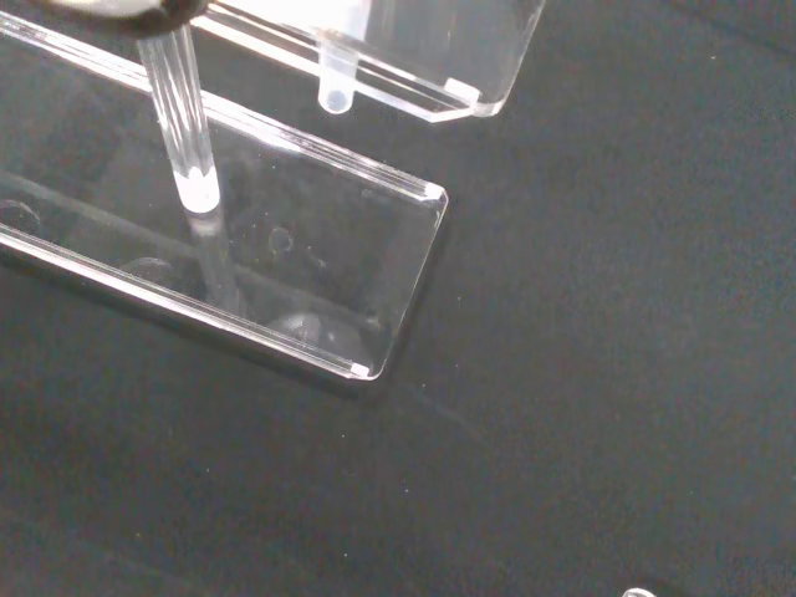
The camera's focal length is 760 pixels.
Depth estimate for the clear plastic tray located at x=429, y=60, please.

15.2 centimetres

